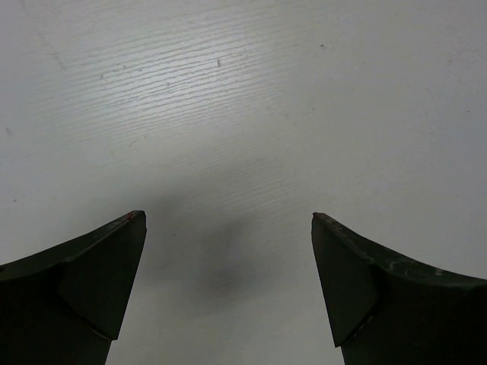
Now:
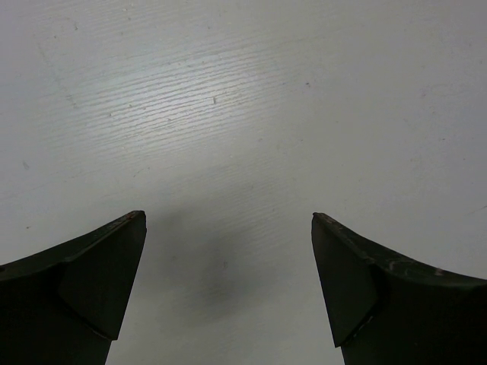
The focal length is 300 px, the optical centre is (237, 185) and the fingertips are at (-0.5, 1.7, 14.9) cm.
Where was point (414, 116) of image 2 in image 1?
[437, 85]
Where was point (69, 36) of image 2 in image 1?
out of view
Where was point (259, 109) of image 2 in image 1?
[268, 73]
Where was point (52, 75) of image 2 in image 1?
[34, 29]
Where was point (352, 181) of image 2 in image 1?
[367, 155]
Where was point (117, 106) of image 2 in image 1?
[110, 67]
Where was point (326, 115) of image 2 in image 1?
[342, 82]
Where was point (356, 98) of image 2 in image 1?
[375, 63]
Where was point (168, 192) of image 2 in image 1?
[167, 165]
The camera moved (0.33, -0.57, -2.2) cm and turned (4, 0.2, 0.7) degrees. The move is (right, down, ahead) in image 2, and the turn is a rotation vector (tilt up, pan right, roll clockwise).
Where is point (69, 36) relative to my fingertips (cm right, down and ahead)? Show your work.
Match in image 1: out of view, so can't triangulate
Depth by eye ≈ 23.9 cm
Right of the camera ≈ -13.6 cm
Down from the camera ≈ -12.1 cm
From the fingertips = (right, down, depth) − fingertips = (-13.6, -12.1, 23.9) − (-0.5, 1.7, 14.9) = (-13.1, -13.8, 9.0) cm
If I closed now, would that point be between the fingertips? no
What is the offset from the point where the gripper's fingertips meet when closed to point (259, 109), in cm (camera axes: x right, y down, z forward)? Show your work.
Match in image 1: (268, 73)
Lens distortion: small
With the camera's turn undone = (268, 73) rotated by (-4, -0.2, -0.7) degrees = (265, 96)
Shift in y = 96 − 109 = -13 px
Pixels from centre = 96 − 185 = -89 px
Depth = (focal length × move down − pixels from centre × move ahead) / shift = (300 × (-0.57) − (-89) × (-2.2)) / (-13) = (-171 − 195.8) / (-13) = -366.8 / (-13) = 28.2 cm
Right of the camera = (x − centre x) × depth / focal length = (259 − 237) × 28.2 / 300 = 2.1 cm
Down from the camera = (y − centre y) × depth / focal length = (109 − 185) × 28.2 / 300 = -7.1 cm
From the fingertips = (right, down, depth) − fingertips = (2.1, -7.1, 28.2) − (-0.5, 1.7, 14.9) = (2.6, -8.8, 13.3) cm
If I closed now, would that point be between the fingertips? no
